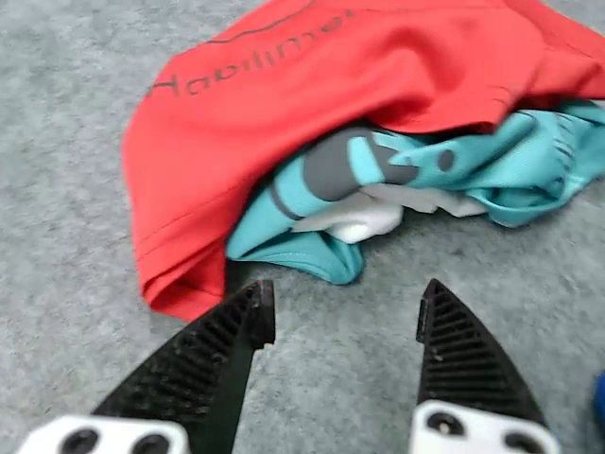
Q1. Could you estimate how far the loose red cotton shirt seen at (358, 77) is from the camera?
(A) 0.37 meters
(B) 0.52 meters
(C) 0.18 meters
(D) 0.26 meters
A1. (C) 0.18 meters

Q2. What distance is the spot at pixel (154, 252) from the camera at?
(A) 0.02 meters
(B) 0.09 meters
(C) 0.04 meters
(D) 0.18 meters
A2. (D) 0.18 meters

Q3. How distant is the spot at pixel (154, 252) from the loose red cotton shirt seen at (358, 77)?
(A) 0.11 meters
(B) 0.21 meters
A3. (A) 0.11 meters

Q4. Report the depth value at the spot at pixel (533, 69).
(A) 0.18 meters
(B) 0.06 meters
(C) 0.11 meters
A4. (A) 0.18 meters

